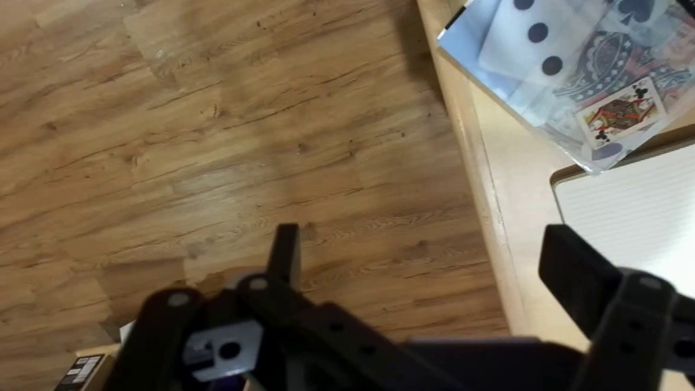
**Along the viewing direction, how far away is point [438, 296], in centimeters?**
153.7 cm

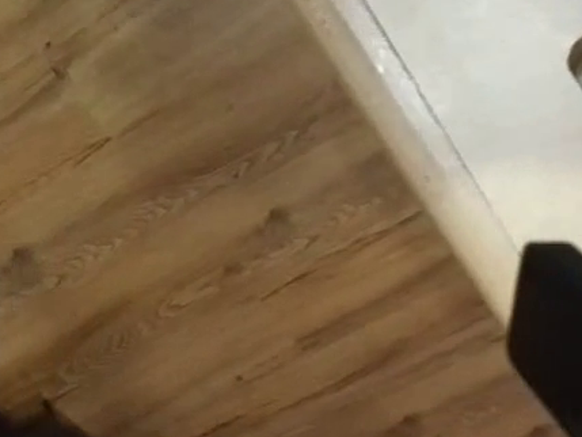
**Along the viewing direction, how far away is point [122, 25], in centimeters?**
119.0 cm

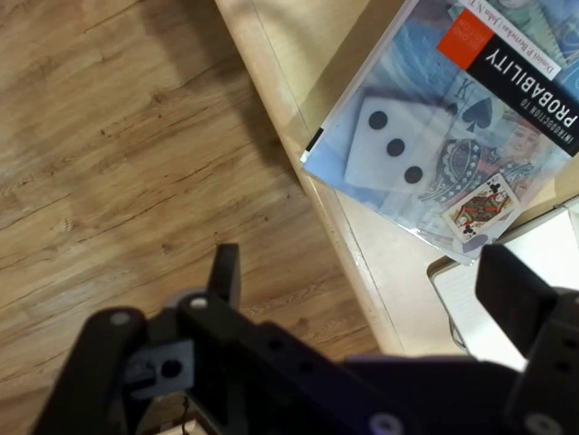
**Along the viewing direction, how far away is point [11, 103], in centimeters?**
104.9 cm

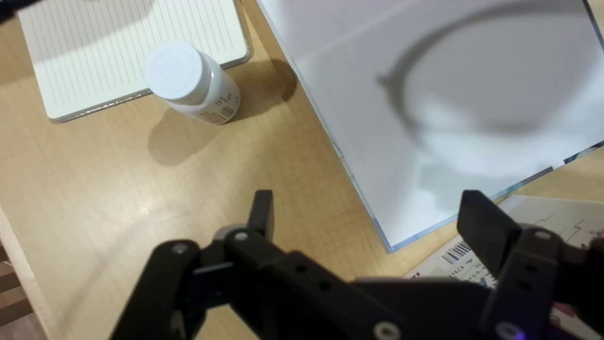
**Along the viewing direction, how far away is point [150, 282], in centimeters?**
9.2 cm

